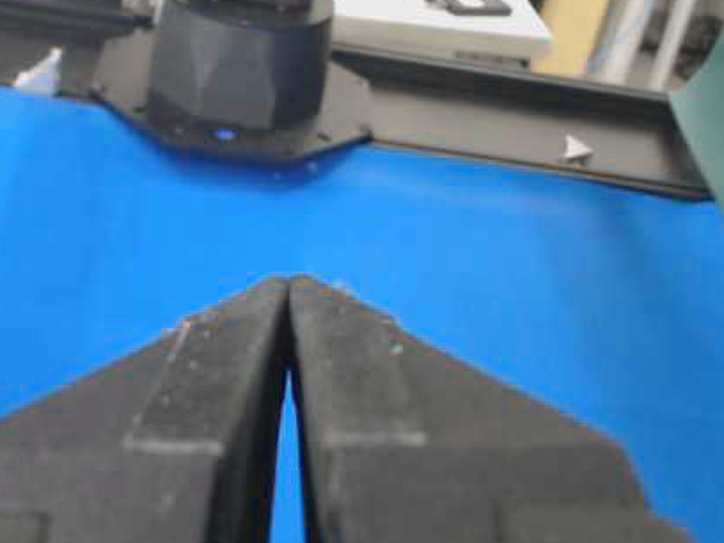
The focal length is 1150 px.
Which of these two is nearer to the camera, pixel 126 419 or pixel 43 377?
pixel 126 419

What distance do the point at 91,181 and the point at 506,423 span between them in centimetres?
64.5

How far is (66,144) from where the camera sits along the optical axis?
2.446ft

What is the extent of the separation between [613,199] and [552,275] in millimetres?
133

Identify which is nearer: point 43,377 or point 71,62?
point 43,377

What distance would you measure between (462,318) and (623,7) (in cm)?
196.3

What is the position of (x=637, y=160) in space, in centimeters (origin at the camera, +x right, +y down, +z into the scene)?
(21.2, -8.5, 90.0)

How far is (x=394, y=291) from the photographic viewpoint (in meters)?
0.678

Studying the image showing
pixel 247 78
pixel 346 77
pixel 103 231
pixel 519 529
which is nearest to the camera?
pixel 519 529

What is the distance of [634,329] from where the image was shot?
2.285 feet

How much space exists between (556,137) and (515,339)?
0.291m

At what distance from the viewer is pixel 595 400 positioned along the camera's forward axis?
0.630 metres

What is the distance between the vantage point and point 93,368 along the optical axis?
1.858 ft

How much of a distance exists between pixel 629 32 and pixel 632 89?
1.586m

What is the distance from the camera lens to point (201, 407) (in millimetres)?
101

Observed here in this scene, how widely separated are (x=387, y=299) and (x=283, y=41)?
0.645ft

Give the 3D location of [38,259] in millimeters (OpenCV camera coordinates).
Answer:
(-179, -6, 631)

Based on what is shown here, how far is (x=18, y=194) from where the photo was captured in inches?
26.84

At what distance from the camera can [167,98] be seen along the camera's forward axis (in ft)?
2.570

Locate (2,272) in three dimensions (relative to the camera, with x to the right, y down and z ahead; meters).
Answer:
(-0.194, 0.001, 0.614)

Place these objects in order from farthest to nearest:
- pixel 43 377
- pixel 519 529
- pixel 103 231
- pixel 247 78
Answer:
pixel 247 78 → pixel 103 231 → pixel 43 377 → pixel 519 529

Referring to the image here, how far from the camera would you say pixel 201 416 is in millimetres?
99

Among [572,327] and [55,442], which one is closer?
[55,442]
